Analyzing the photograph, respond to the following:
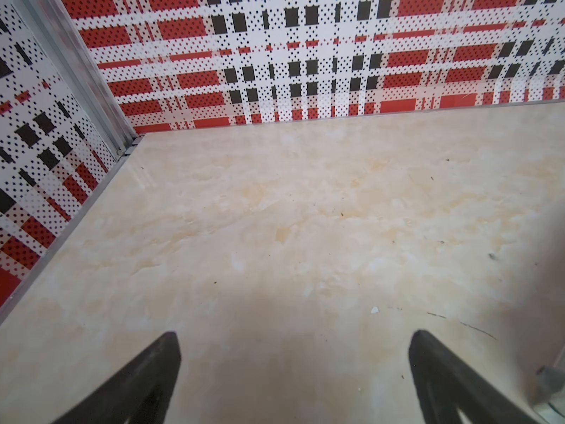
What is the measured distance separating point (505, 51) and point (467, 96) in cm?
7.5

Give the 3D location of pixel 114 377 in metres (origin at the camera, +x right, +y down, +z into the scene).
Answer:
(-0.049, 0.046, 0.072)

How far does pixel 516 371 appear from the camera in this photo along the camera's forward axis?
6.01 inches

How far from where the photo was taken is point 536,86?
1.345 ft

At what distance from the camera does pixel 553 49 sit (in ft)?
1.240

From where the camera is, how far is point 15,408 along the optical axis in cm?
18.2

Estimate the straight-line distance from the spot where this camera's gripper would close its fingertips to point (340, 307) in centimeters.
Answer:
11.1

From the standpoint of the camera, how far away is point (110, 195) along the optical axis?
0.351m

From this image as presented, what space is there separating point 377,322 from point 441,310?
0.169 feet

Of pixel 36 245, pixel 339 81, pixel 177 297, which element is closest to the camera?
pixel 177 297

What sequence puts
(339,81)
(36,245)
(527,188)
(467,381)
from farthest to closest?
(339,81) → (36,245) → (527,188) → (467,381)

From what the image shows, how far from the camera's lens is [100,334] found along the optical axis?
0.210 metres

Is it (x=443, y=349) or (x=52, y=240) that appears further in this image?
(x=52, y=240)

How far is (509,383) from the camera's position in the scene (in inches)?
5.88

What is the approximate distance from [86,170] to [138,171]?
9.0 centimetres

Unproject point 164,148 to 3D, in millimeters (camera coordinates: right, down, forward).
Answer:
(-206, -104, 422)

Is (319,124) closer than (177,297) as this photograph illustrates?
No

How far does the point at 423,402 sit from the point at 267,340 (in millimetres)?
122

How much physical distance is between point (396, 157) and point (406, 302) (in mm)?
201

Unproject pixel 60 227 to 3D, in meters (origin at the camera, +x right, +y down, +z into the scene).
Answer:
(-0.313, 0.020, 0.346)

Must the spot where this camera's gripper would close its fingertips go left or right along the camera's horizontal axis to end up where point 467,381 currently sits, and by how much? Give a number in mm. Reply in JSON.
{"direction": "right", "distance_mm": 49}

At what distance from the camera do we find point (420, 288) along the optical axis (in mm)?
197

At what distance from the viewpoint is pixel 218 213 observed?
0.940ft

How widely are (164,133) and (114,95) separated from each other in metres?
0.092

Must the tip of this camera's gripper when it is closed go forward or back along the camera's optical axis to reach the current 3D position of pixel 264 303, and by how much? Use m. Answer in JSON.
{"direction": "forward", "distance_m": 0.109}

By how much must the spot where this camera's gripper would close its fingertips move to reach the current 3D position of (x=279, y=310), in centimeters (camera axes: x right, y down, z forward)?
(-0.6, 2.8, 10.4)

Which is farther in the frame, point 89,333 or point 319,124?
point 319,124
